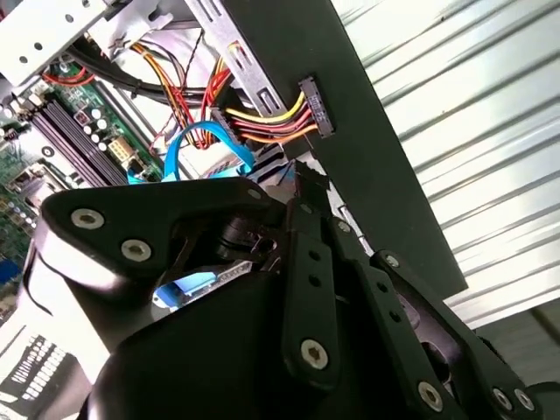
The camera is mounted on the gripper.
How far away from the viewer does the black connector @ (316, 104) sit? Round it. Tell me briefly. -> The black connector @ (316, 104) sits about 0.14m away.
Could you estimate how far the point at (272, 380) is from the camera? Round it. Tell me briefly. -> Depth: 0.06m.
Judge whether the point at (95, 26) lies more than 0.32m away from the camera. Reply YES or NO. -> NO.
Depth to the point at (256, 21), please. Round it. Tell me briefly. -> It's roughly 0.14m from the lens.
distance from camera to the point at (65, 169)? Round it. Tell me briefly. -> That's 0.34m.
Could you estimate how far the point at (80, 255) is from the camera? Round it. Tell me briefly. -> About 0.07m from the camera.
